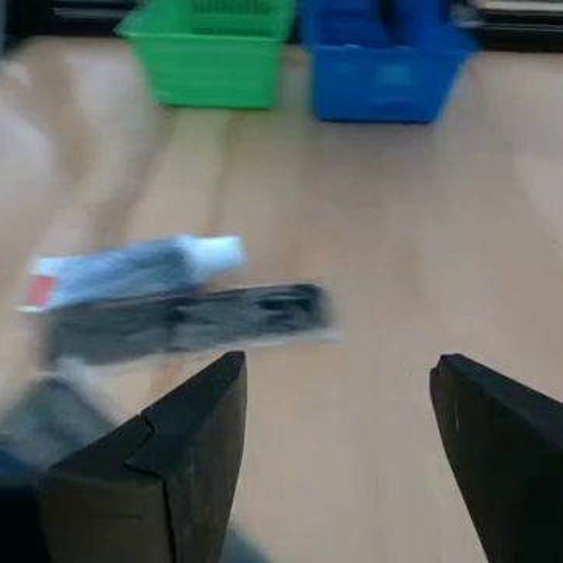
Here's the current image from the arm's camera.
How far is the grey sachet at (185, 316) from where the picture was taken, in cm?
Roughly 22.8 centimeters from the viewpoint.

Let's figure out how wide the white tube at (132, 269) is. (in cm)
Around 2.4 centimeters across.

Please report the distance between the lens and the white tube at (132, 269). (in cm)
Estimated at 22.8 centimeters.

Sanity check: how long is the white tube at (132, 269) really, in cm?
10.4 centimeters.

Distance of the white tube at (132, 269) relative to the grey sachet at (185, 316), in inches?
Around 1.3 inches, point to point.

